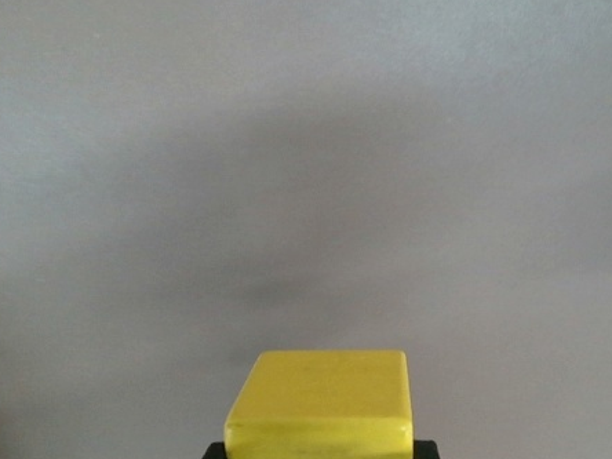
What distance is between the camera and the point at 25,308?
391mm

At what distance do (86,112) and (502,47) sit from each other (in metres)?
0.250

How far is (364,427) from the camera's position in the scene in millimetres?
136

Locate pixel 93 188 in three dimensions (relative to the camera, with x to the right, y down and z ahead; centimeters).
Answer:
(-13.5, -2.6, 35.8)

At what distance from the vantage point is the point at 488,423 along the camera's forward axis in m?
0.366

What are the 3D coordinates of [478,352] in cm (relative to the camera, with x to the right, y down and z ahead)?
(11.9, 8.4, 35.1)

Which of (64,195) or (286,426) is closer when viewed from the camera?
(286,426)

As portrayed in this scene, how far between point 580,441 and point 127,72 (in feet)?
1.289

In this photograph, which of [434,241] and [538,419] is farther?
[538,419]

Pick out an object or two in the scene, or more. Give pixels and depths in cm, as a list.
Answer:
- yellow block (320, 456): 13.8 cm

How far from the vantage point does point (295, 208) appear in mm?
342

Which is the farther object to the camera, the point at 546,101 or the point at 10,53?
the point at 10,53

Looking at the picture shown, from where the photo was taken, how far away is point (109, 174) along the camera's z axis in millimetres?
354

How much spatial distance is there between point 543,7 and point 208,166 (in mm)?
214

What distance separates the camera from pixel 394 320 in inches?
13.92

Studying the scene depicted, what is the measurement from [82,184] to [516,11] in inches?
11.08

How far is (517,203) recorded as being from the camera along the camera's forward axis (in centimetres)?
32.0

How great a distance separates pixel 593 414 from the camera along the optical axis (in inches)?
13.87
